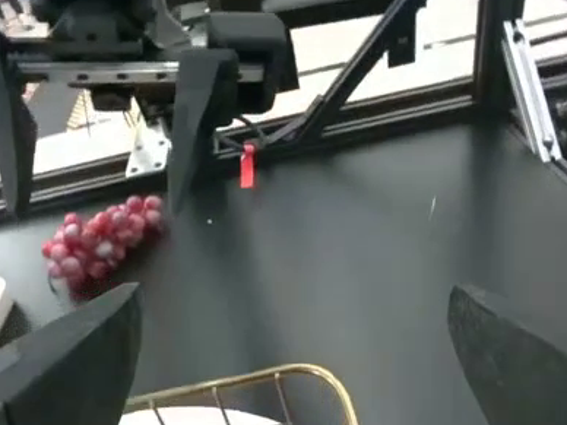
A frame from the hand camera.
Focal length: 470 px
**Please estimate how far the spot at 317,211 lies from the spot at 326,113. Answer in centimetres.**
~13.1 centimetres.

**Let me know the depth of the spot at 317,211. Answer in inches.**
~19.1 inches.

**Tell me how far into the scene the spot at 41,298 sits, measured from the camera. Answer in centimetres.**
~44.9 centimetres.

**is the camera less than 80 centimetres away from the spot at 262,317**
Yes.

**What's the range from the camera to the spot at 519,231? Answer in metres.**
~0.419 metres.

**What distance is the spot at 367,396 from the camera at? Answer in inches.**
~12.7 inches.

